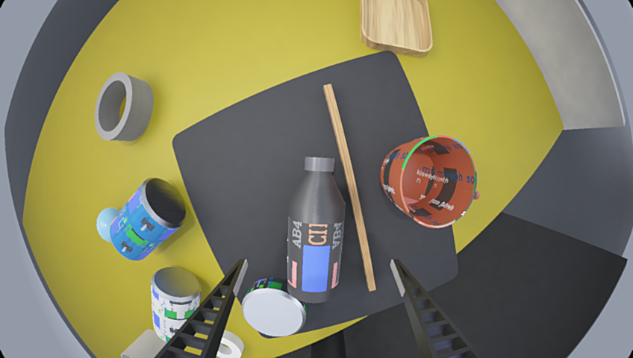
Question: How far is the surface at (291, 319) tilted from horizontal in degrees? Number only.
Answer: 0

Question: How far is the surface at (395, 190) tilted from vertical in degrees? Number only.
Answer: 1

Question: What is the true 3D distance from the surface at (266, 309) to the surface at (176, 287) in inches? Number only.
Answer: 4.9

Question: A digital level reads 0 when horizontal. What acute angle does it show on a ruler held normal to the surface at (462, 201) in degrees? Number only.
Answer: 0

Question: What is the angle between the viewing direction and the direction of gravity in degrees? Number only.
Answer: 6

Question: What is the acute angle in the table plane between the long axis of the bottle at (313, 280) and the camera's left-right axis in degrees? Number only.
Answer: 87

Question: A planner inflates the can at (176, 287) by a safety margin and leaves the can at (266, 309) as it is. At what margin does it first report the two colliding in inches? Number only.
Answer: 2.5

